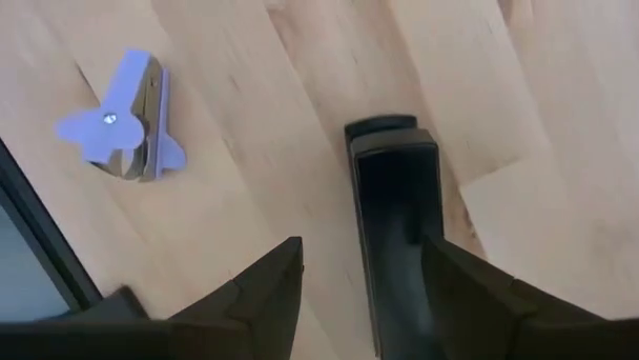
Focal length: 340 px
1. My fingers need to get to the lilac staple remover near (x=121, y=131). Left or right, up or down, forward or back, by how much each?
left: 9.3cm, up: 3.2cm, forward: 3.5cm
